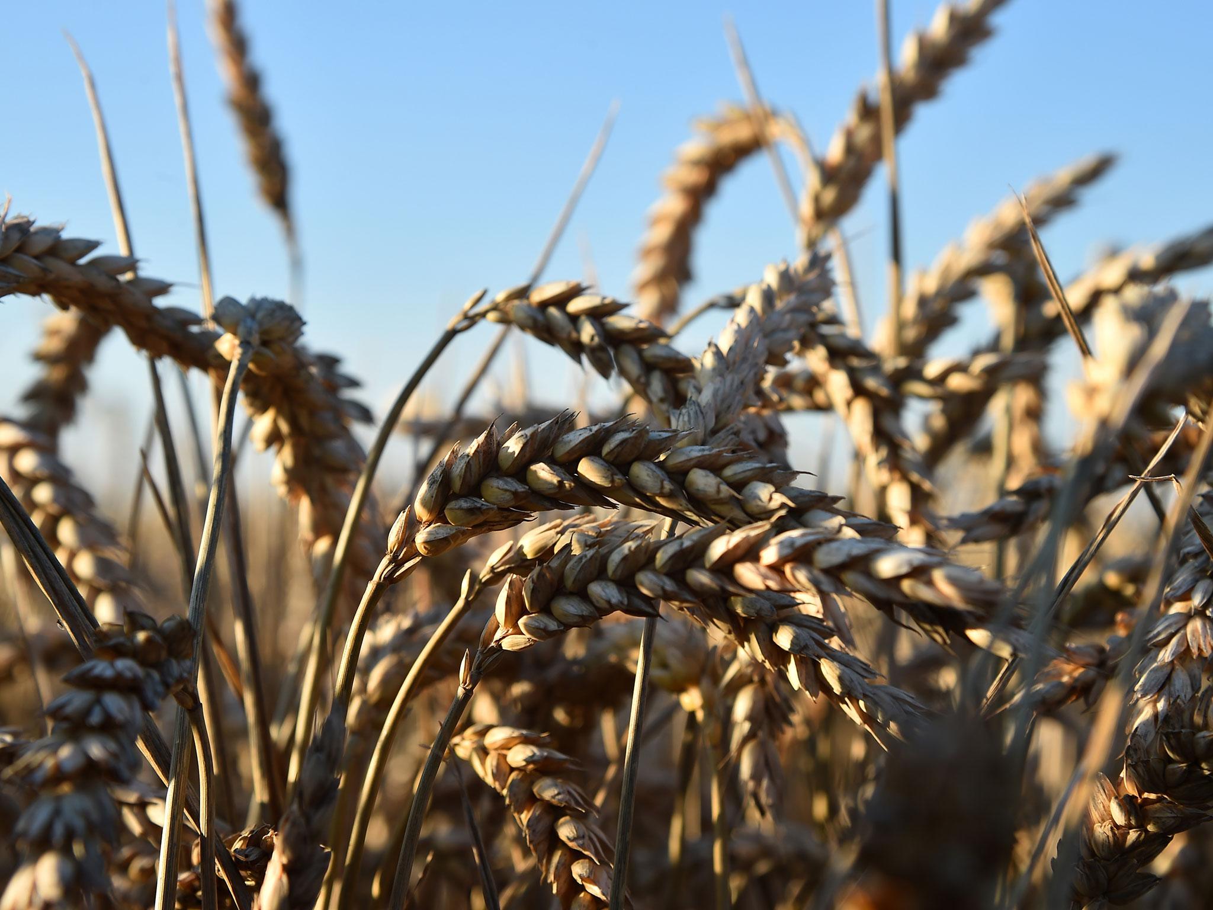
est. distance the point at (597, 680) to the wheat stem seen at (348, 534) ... 0.082 metres
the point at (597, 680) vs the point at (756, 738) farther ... the point at (597, 680)
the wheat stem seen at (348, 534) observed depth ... 0.236 metres
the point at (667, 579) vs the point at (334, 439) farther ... the point at (334, 439)
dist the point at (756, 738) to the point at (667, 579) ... 0.083 metres
